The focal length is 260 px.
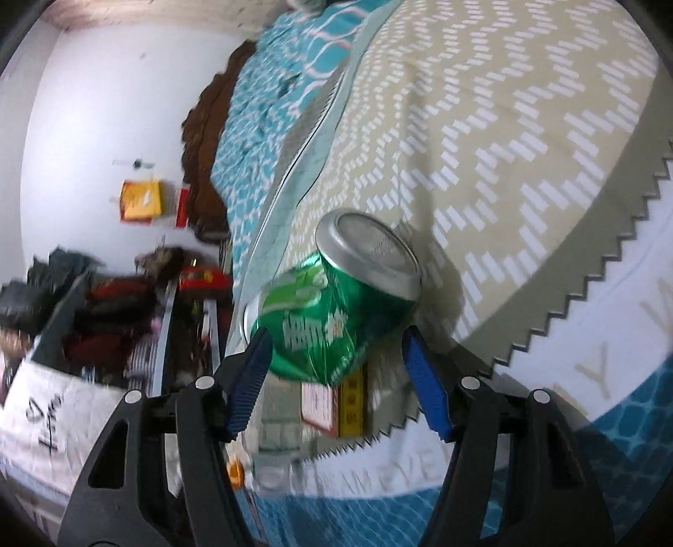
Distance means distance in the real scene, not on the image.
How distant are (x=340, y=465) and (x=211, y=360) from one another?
1505 millimetres

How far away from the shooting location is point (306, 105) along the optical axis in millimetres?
386

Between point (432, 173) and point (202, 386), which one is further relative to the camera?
point (432, 173)

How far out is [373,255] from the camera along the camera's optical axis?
0.109 m

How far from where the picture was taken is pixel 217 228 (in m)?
2.055

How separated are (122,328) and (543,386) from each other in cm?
197.6

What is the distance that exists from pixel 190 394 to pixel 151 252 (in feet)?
8.153

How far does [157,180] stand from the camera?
1716mm

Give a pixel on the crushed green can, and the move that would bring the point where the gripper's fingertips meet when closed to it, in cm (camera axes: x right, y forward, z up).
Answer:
[332,303], offset (-0.2, -2.0, 2.3)

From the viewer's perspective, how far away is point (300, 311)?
0.116m

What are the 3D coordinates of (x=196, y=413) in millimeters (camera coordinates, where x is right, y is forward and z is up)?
(-40, 59, -41)

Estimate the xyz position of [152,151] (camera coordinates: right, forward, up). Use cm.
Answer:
(-151.4, 158.9, 99.2)

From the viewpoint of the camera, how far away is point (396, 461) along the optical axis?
116mm

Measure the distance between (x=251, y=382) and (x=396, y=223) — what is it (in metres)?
0.121

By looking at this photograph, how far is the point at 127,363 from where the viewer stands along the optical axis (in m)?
1.130

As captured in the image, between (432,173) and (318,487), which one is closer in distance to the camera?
(432,173)

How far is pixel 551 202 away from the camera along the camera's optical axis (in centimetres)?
7.2

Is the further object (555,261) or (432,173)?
(432,173)
